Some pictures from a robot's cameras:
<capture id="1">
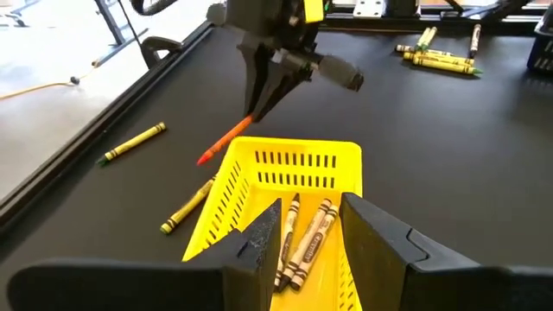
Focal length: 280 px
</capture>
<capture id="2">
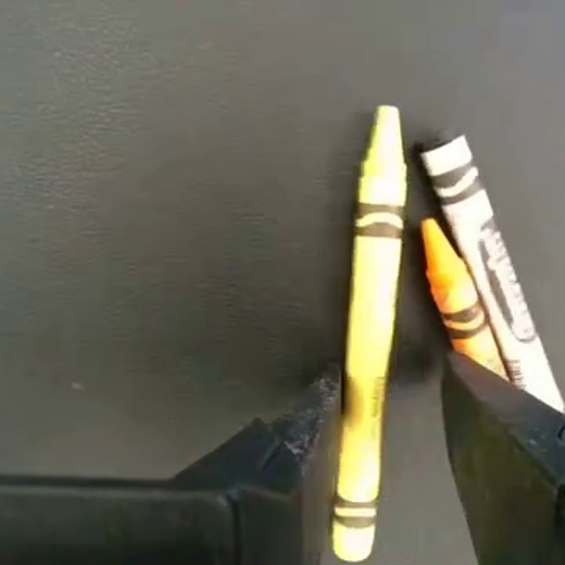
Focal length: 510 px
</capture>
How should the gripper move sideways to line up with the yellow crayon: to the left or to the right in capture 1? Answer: left
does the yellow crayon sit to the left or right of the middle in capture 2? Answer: right
